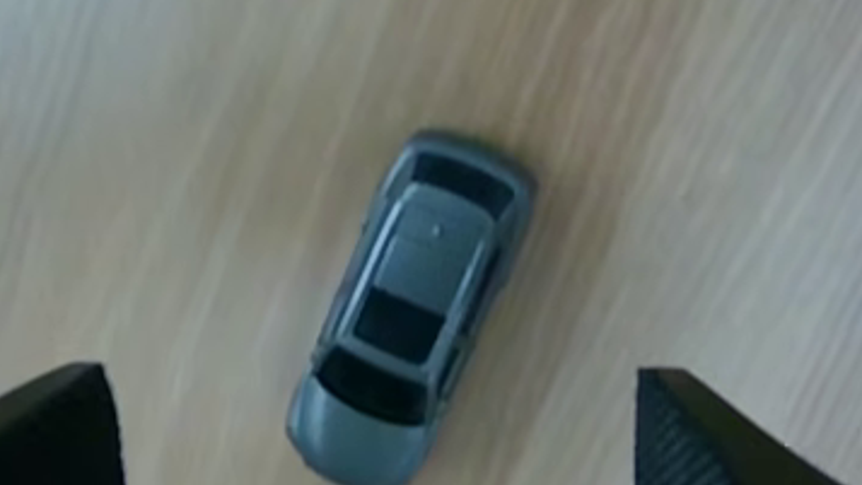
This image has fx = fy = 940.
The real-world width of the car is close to one inch.
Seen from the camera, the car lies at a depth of six inches.
